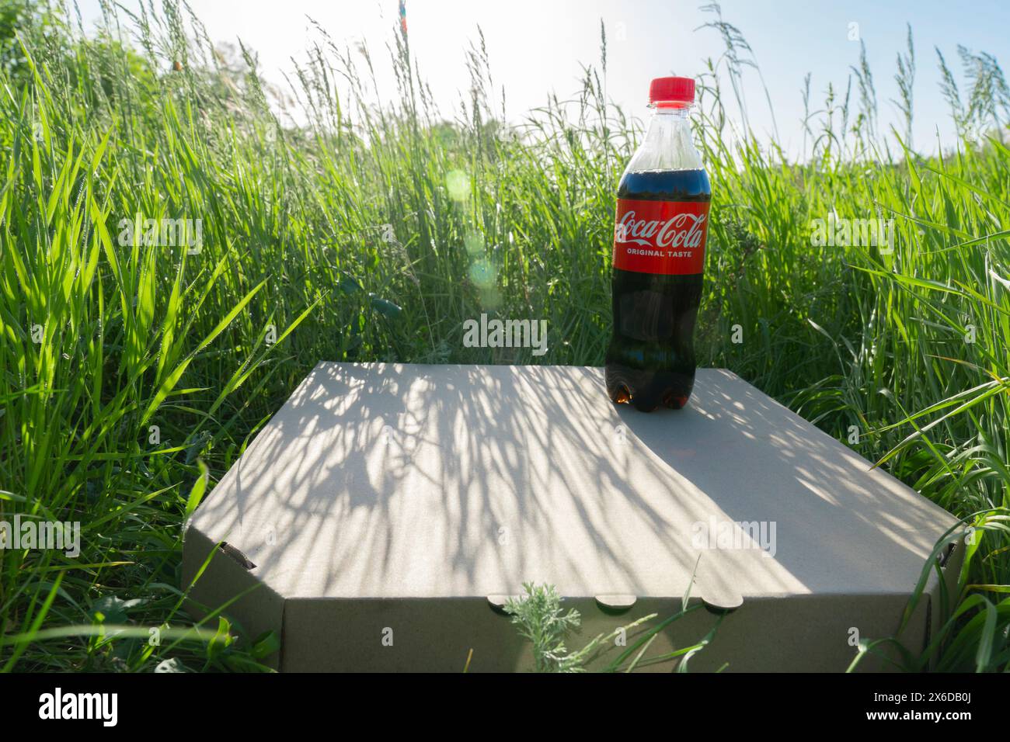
Does the closed pizza box at (565, 514) or the red label at (660, 237) sit farther from the camera?
1: the closed pizza box 2: the red label
Answer: 2
Does the coca-cola bottle at (657, 257) or the spot at pixel (246, 222) sit farther from the camera?
1: the spot at pixel (246, 222) 2: the coca-cola bottle at (657, 257)
Answer: 1
Does the spot at pixel (428, 632) or the spot at pixel (348, 316) sit farther from the camera?
1: the spot at pixel (348, 316) 2: the spot at pixel (428, 632)
Answer: 1
Distance of the spot at pixel (259, 571) from the lens?
1: 367 mm 2: 199 mm
Answer: 1
How far is it from the red label at (660, 237) over to the closed pizza box at (565, 514)?
1: 293 mm 2: 422 mm 3: 203 mm
Answer: 3
If I drew a straight line from the spot at pixel (348, 316) to the coca-cola bottle at (657, 257), how long would it be?
1: 318 mm 2: 197 mm
Answer: 1
how far apart the spot at pixel (428, 632) and the spot at pixel (246, 222)
1: 223 mm 2: 452 mm 3: 110 mm
Answer: 2
